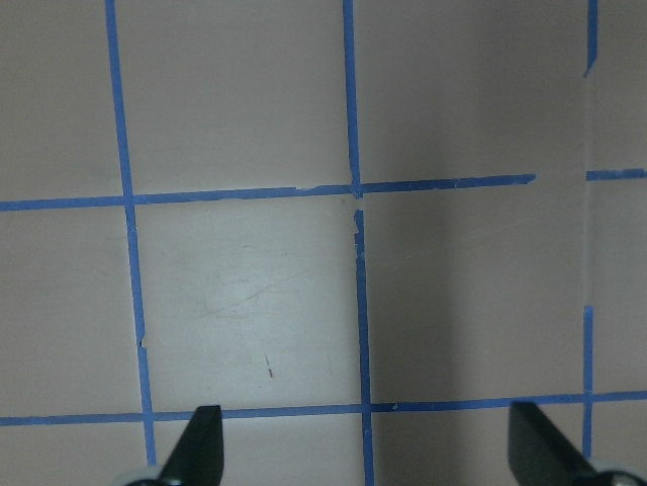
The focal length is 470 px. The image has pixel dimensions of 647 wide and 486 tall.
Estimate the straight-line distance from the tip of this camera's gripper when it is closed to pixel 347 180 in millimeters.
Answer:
350

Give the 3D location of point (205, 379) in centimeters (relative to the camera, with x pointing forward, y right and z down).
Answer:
(51.3, -13.2, 14.7)

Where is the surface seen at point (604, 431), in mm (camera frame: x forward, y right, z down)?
(512, 305, 205)

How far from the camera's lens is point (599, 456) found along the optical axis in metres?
0.52

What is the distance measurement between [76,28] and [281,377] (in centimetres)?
41.8

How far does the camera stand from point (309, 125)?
48.1cm

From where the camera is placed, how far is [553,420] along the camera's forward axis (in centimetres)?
51.2

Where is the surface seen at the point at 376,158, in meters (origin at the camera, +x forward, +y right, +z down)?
(0.484, 0.052, -0.089)

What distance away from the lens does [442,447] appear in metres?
0.52

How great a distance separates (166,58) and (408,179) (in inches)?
10.88

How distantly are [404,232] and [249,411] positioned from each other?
0.26 meters

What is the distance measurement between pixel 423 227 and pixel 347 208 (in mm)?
82

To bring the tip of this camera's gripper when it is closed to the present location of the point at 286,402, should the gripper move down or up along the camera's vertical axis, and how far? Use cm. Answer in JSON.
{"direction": "down", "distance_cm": 11.5}

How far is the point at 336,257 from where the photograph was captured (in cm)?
49.6

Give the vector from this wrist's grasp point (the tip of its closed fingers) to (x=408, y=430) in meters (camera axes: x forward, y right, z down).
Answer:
(0.355, 0.079, 0.147)

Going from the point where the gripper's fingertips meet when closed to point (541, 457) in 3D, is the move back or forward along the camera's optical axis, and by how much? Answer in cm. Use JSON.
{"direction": "back", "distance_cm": 3.8}

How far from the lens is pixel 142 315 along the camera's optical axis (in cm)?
50.6

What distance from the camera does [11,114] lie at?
19.03 inches

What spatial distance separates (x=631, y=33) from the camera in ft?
1.53

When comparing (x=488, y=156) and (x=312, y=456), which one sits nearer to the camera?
(x=488, y=156)

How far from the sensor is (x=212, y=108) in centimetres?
48.1

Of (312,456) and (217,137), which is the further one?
(312,456)

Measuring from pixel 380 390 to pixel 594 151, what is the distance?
1.098ft

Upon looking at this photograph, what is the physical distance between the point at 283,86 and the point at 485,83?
0.671 feet
